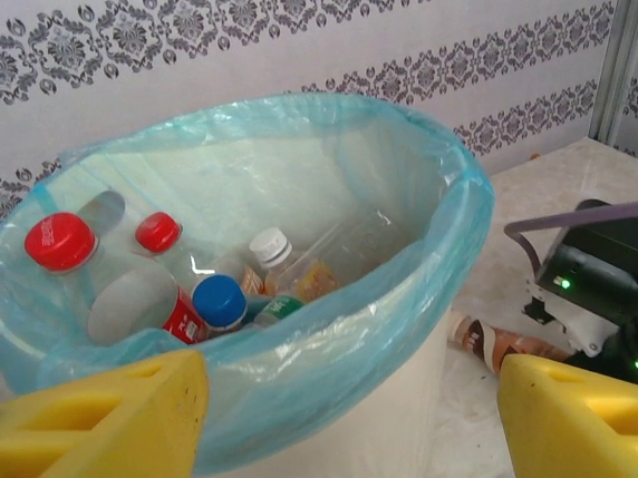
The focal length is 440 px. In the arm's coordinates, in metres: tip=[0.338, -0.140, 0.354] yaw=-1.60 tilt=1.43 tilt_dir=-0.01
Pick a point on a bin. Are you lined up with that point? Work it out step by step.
Bin: at (328, 393)
Going straight down, the gripper lands at: (368, 471)
Gap right in the image ~ -0.015 m
Gap up in the image ~ 0.040 m
Image right, in the arm's axes = (cos(yaw), sin(yaw)) = (cos(-1.60), sin(-1.60)) = (-0.029, -1.000)
Image up, in the arm's axes = (-sin(yaw), cos(yaw)) = (1.000, -0.029)
Move = gap right * image right + gap up * image up = -0.015 * (-0.029, -1.000) + 0.040 * (1.000, -0.029) = (0.040, 0.014) m
Goal = tip + move = (0.338, -0.140) + (0.040, 0.014) = (0.378, -0.126) m
Distance to move = sqrt(0.040**2 + 0.014**2) = 0.042 m
Lined up (within 0.02 m)? 0.042 >= 0.02, so no
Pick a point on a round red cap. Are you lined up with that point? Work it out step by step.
Round red cap: at (60, 241)
Going straight down, the gripper lands at: (368, 471)
Gap right in the image ~ -0.158 m
Gap up in the image ~ 0.119 m
Image right, in the arm's axes = (cos(yaw), sin(yaw)) = (cos(-1.60), sin(-1.60)) = (-0.029, -1.000)
Image up, in the arm's axes = (-sin(yaw), cos(yaw)) = (1.000, -0.029)
Move = gap right * image right + gap up * image up = -0.158 * (-0.029, -1.000) + 0.119 * (1.000, -0.029) = (0.124, 0.155) m
Goal = tip + move = (0.338, -0.140) + (0.124, 0.155) = (0.462, 0.015) m
Distance to move = sqrt(0.124**2 + 0.155**2) = 0.198 m
Lined up (within 0.02 m)? 0.198 >= 0.02, so no
